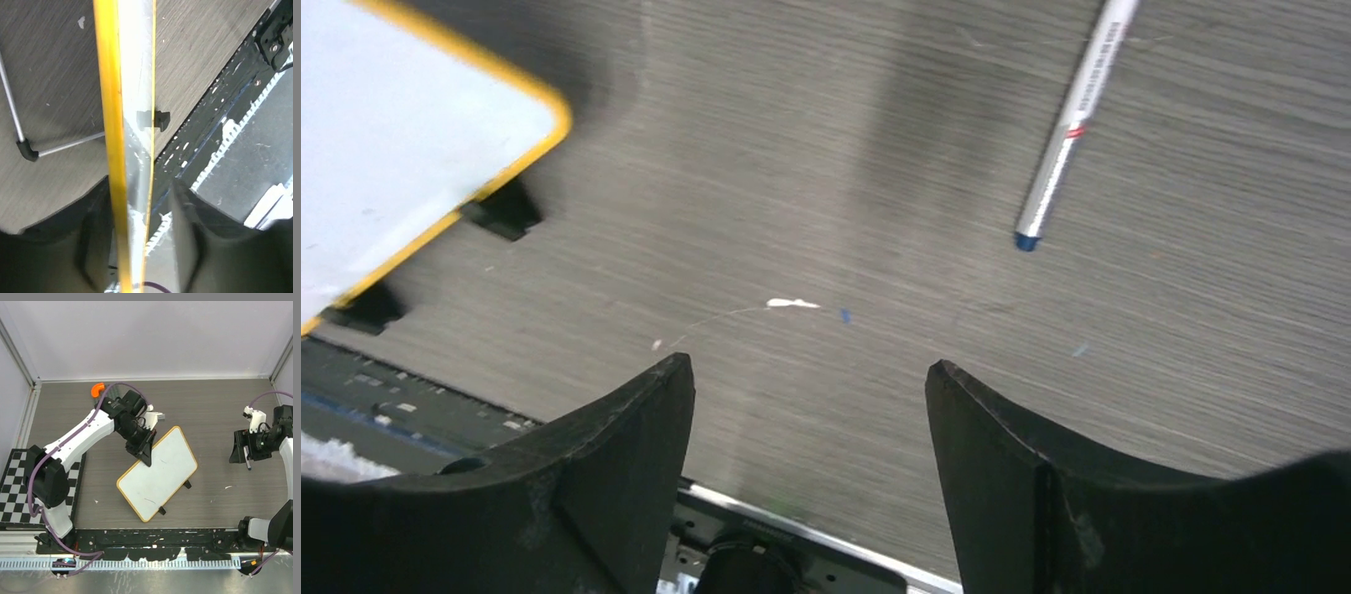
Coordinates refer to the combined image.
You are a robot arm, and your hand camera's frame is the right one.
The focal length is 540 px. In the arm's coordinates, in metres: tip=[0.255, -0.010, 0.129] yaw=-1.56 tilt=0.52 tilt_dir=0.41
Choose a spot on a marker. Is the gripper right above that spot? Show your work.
Marker: at (1068, 124)
Where the gripper would land: (866, 245)
Gap right in the picture ≈ 0.080 m
Gap up in the picture ≈ 0.059 m
Picture right, in the arm's axes = (cos(yaw), sin(yaw)) = (cos(-1.56), sin(-1.56)) = (0.011, -1.000)
Picture up, in the arm's axes = (-sin(yaw), cos(yaw)) = (1.000, 0.011)
Move = gap right × picture right + gap up × picture up = 0.080 × (0.011, -1.000) + 0.059 × (1.000, 0.011) = (0.060, -0.079) m
Target = tip + move = (0.255, -0.010) + (0.060, -0.079) = (0.315, -0.089) m
Distance to move = √(0.060² + (-0.079)²) = 0.099 m
Lined up (within 0.02 m)? 0.099 ≥ 0.02, so no
